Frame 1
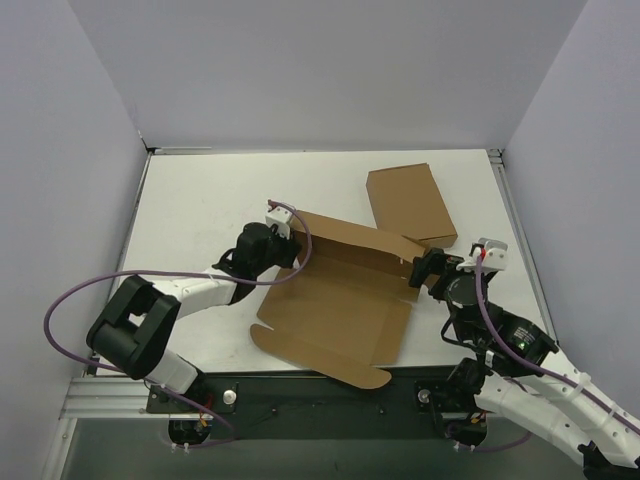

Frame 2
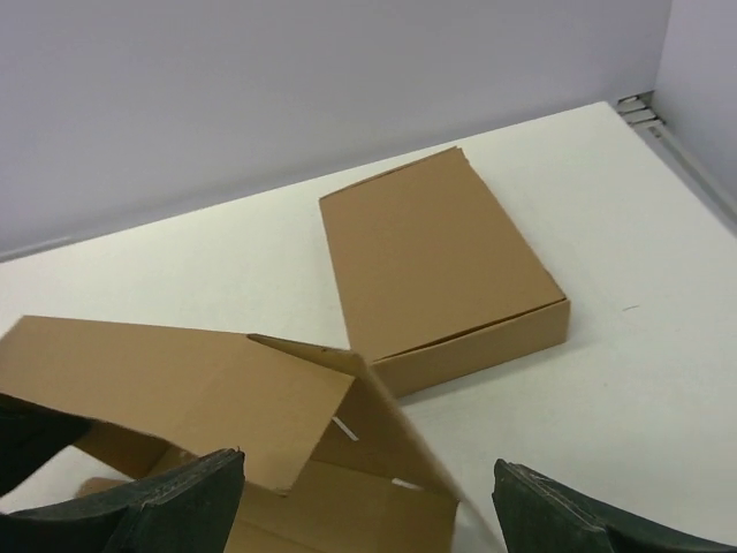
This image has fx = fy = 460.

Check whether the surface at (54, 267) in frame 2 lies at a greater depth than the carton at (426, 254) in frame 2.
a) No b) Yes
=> b) Yes
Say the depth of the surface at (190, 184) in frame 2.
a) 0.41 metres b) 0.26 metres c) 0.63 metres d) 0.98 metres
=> c) 0.63 metres
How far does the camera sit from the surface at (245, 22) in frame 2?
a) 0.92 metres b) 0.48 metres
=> b) 0.48 metres
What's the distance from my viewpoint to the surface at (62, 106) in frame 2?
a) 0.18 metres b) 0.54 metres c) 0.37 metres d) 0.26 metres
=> b) 0.54 metres
